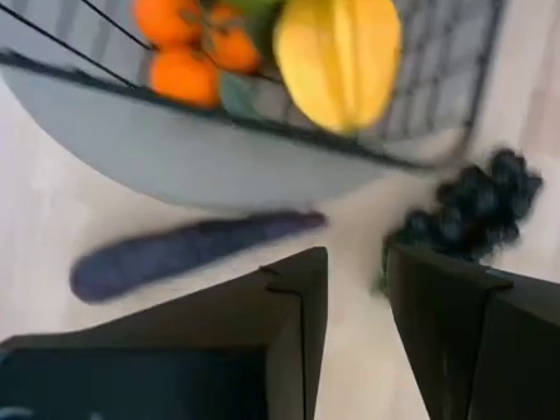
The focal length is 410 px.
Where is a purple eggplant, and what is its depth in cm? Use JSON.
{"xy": [149, 257], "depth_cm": 31.0}
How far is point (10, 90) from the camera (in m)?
0.326
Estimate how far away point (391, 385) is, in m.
0.356
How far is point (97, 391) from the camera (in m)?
0.039
